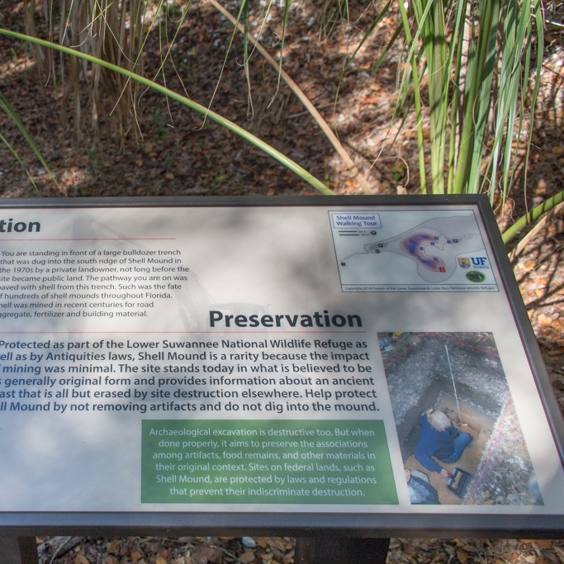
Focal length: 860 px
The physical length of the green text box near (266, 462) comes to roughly 290 millimetres.
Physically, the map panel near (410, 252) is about 210 millimetres in length.
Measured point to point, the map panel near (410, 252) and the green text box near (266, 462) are 372 millimetres apart.
